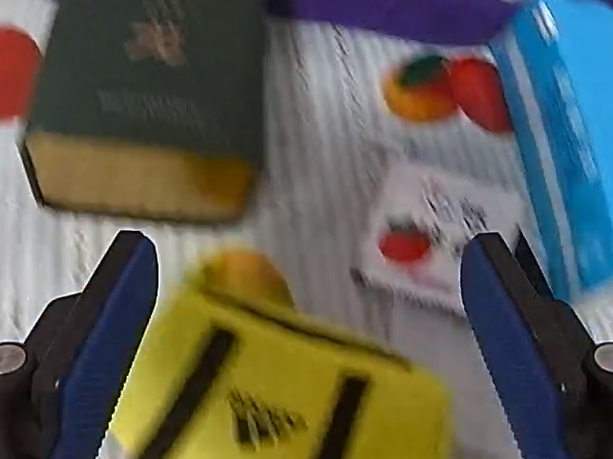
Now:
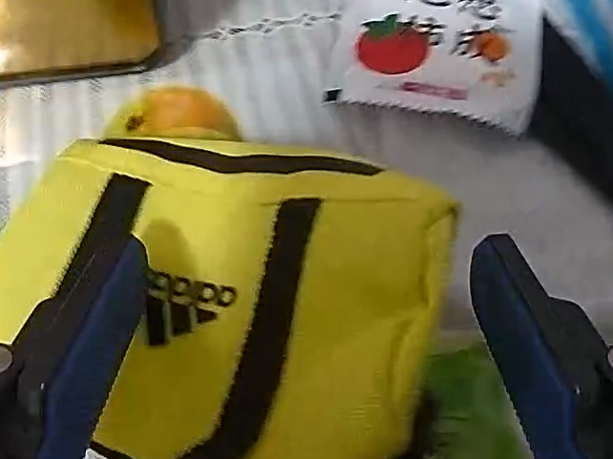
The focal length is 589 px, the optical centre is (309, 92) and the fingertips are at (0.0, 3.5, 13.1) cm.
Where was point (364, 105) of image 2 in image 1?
[381, 289]
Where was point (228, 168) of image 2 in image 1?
[298, 335]
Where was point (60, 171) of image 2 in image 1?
[168, 311]
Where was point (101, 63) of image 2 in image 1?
[183, 215]
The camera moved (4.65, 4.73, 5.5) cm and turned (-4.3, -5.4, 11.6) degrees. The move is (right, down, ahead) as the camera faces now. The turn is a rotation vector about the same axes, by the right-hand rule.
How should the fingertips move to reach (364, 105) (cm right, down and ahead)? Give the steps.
Match in image 1: (381, 289)
Lens distortion: too large to triangulate
Depth by eye ≈ 17.5 cm
Right of the camera = (x − centre x) × depth ÷ focal length = (364 − 309) × 17.5 ÷ 589 = 1.6 cm
Down from the camera = (y − centre y) × depth ÷ focal length = (105 − 92) × 17.5 ÷ 589 = 0.4 cm
Offset = (right, down, depth) − fingertips = (1.6, 0.4, 17.5) − (0.0, 3.5, 13.1) = (1.6, -3.1, 4.4) cm
Between the fingers? no
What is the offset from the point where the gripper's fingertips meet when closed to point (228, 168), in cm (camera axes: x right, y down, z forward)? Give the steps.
Match in image 1: (298, 335)
Lens distortion: noticeable, but triangulation still works here
With the camera's turn undone = (298, 335) rotated by (4.3, 5.4, -11.6) degrees = (397, 278)
Shift in x = 397 − 228 = 169 px
Pixels from centre = 397 − 309 = 88 px
Depth = (focal length × move right − pixels from centre × move ahead) ÷ shift = (589 × 4.65 − 88 × 5.5) ÷ 169 = (2738.85 − 484) ÷ 169 = 2254.85 ÷ 169 = 13.3 cm
Right of the camera = (x − centre x) × depth ÷ focal length = (228 − 309) × 13.3 ÷ 589 = -1.8 cm
Down from the camera = (y − centre y) × depth ÷ focal length = (168 − 92) × 13.3 ÷ 589 = 1.7 cm
Offset = (right, down, depth) − fingertips = (-1.8, 1.7, 13.3) − (0.0, 3.5, 13.1) = (-1.8, -1.8, 0.2) cm
Between the fingers? maybe
